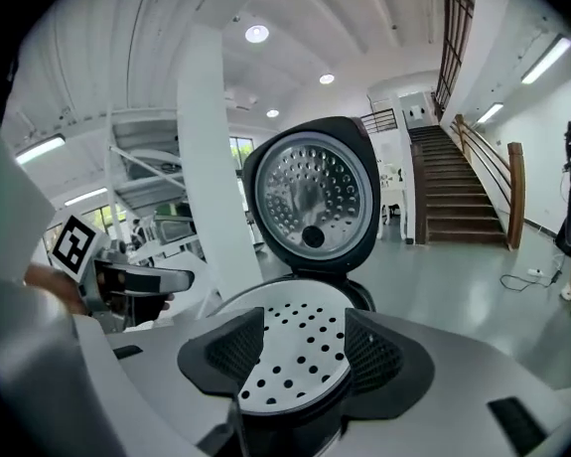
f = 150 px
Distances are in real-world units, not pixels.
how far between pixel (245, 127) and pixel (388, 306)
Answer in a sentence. My estimate is 717.7 centimetres.
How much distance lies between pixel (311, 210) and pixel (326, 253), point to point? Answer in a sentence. I get 8.7 centimetres.
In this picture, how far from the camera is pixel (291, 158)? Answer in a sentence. It's 24.7 centimetres away.
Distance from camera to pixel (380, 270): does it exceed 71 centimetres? yes
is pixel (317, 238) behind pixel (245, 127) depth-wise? no
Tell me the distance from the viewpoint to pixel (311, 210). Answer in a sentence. I'd estimate 26.4 centimetres.
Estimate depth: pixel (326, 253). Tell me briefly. 27.3 centimetres.
